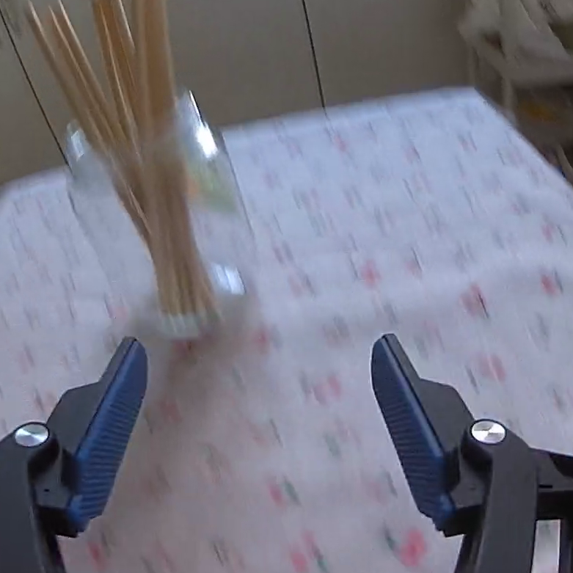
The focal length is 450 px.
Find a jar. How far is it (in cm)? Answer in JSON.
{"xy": [161, 215], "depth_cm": 21.4}
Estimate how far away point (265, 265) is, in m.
0.280
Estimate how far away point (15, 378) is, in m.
0.246
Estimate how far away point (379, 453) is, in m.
0.172
